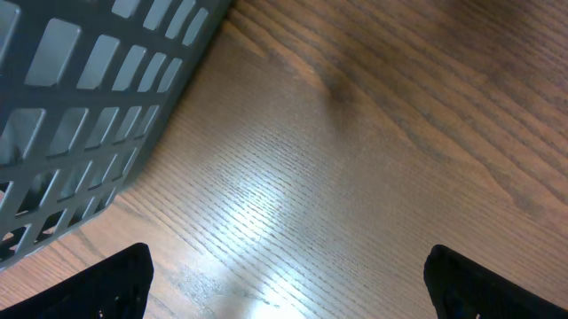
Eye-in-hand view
Camera distance of the spot at (415, 217)?
approximately 22.9 centimeters

How far does the spot at (153, 252) lie from the point of view of this shot?
approximately 27.3 centimeters

What distance separates the spot at (161, 182) from the camera?
approximately 26.2 centimeters

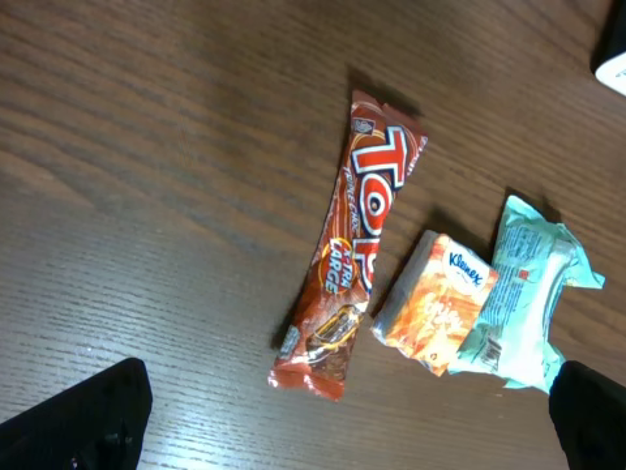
Camera distance of the spot at (561, 165)?
approximately 28.6 centimeters

How far does the spot at (597, 363) lie from the point of view of this shot?
approximately 31.8 centimeters

What distance separates the spot at (401, 260) from the camera?
approximately 27.0 centimeters

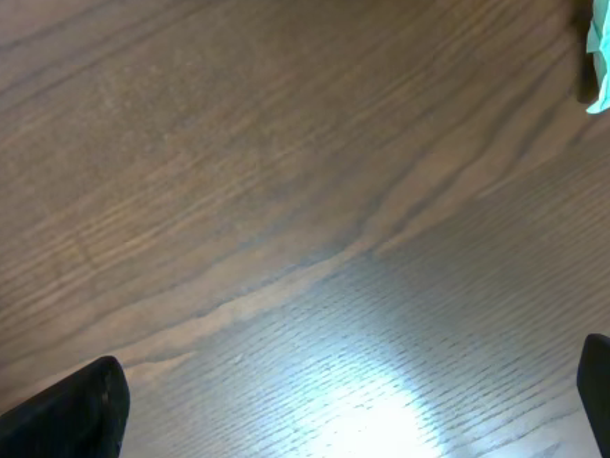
Camera distance of the spot at (223, 277)?
approximately 30.6 centimeters

How far does the spot at (204, 255) lie from the point of view of this shot?
approximately 30.5 centimeters

What distance separates the spot at (148, 212) from the camera?
approximately 30.5 centimeters

